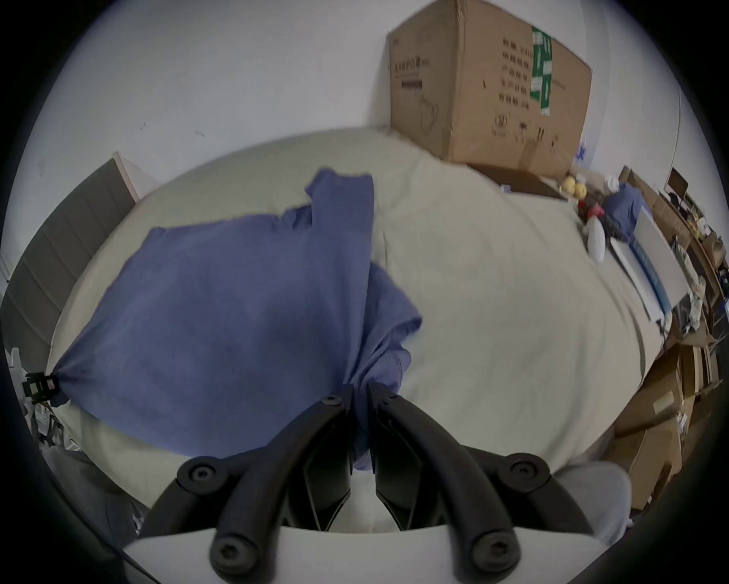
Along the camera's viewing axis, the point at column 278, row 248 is 0.235 m out.
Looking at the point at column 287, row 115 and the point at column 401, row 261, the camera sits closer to the point at column 401, row 261.
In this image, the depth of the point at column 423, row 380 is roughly 0.160 m.
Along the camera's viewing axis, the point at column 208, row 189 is 0.453 m out.
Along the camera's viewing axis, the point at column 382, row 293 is 0.182 m out.
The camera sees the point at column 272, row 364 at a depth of 0.165 m.
